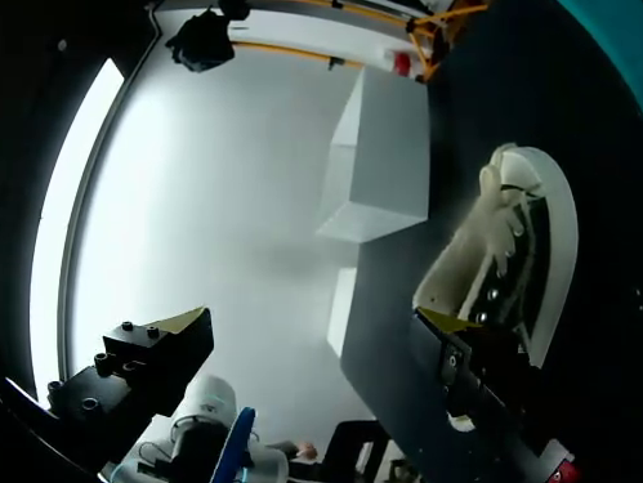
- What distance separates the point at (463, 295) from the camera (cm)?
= 21.8
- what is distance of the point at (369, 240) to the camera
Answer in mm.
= 721
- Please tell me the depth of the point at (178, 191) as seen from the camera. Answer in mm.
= 1529
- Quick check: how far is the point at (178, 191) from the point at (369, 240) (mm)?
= 1341
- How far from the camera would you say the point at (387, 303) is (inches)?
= 21.0
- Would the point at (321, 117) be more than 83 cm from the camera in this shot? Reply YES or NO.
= YES
